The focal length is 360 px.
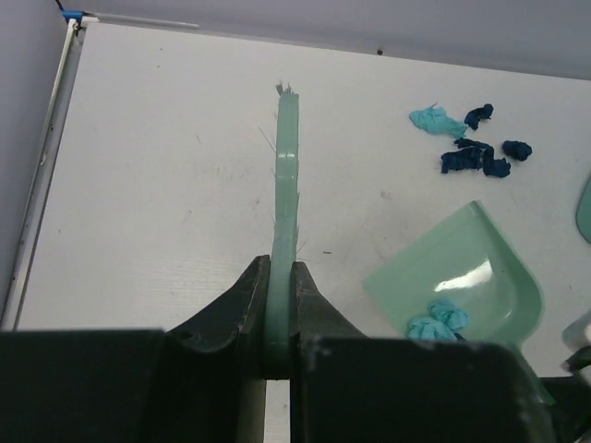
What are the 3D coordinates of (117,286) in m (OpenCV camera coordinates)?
(-0.231, 0.080, 0.475)

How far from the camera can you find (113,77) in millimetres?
553

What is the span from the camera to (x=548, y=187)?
58.9 centimetres

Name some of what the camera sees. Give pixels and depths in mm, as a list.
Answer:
- green brush (287,176): 167 mm

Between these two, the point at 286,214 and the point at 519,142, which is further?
the point at 519,142

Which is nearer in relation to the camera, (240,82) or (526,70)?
(240,82)

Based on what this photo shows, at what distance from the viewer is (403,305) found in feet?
1.149

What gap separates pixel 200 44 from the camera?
0.587 m

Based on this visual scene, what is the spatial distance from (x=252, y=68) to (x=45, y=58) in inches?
12.56

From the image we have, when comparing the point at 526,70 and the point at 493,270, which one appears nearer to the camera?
the point at 493,270

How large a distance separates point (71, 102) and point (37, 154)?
91 mm

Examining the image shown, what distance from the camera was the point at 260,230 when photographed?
0.517 meters

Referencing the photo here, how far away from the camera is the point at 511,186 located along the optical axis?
582 millimetres

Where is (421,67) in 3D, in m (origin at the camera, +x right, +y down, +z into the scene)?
(0.222, -0.274, 0.625)

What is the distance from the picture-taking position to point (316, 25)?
598mm

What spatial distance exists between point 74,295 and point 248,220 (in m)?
0.247

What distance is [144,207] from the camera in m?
0.507

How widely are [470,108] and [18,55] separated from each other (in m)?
0.693
